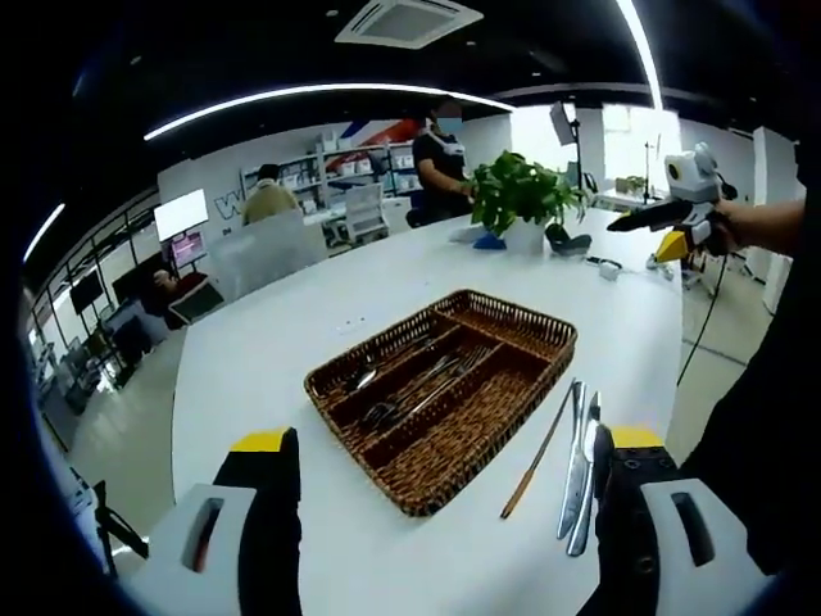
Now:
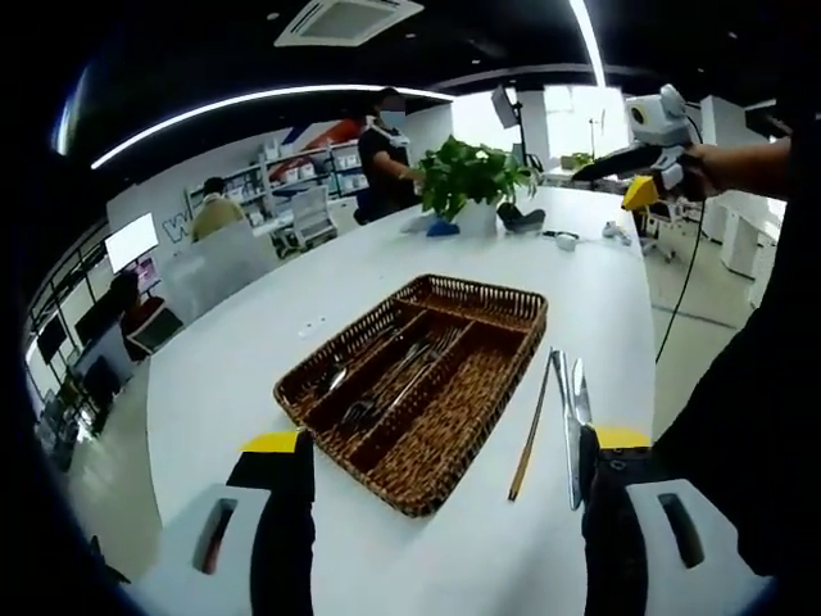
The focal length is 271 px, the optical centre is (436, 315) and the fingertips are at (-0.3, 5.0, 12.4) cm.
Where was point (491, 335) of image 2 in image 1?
[518, 359]
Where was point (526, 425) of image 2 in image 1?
[533, 450]
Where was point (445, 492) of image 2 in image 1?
[444, 499]
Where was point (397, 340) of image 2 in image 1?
[428, 350]
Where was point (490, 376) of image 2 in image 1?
[510, 398]
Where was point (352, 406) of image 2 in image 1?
[375, 406]
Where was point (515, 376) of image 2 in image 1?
[532, 402]
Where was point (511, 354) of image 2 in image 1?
[532, 381]
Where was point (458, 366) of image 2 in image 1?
[481, 384]
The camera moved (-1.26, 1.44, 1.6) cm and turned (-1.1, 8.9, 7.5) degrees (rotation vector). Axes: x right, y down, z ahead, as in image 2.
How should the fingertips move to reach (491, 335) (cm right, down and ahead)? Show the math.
Same point in image 1: (518, 359)
Lens distortion: too large to triangulate
Depth by eye ≈ 37.4 cm
Right of the camera ≈ 7.8 cm
Down from the camera ≈ 2.8 cm
From the fingertips = (right, down, depth) − fingertips = (7.8, 2.8, 37.4) − (-0.3, 5.0, 12.4) = (8.1, -2.2, 25.0) cm
Between the fingers? no
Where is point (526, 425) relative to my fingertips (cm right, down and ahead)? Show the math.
Same point in image 1: (533, 450)
Lens distortion: too large to triangulate
Depth by eye ≈ 27.6 cm
Right of the camera ≈ 10.2 cm
Down from the camera ≈ 12.4 cm
From the fingertips = (right, down, depth) − fingertips = (10.2, 12.4, 27.6) − (-0.3, 5.0, 12.4) = (10.5, 7.4, 15.2) cm
Between the fingers? no
